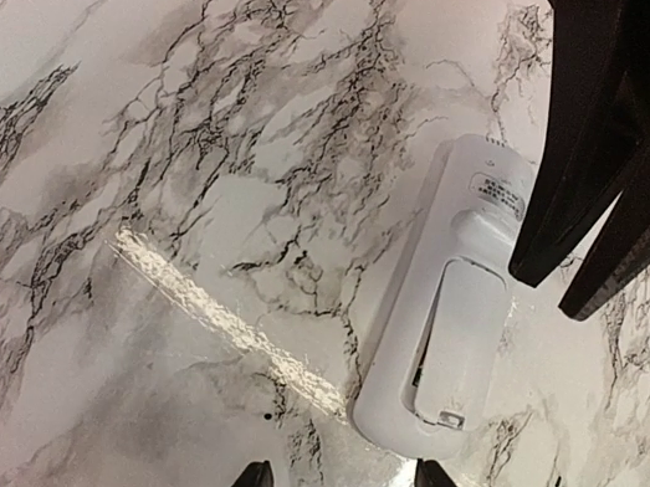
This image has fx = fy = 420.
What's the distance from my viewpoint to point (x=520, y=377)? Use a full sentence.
The range from the camera to point (x=520, y=377) is 6.5 inches.
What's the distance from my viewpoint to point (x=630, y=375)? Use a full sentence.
The range from the camera to point (x=630, y=375) is 6.9 inches.
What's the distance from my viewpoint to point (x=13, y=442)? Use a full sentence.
The range from the camera to point (x=13, y=442) is 4.7 inches.
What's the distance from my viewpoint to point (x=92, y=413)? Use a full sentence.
The range from the camera to point (x=92, y=413) is 5.2 inches.
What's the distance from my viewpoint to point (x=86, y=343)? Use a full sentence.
The range from the camera to point (x=86, y=343) is 5.5 inches.
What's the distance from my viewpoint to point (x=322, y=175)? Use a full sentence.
The range from the camera to point (x=322, y=175) is 6.9 inches.
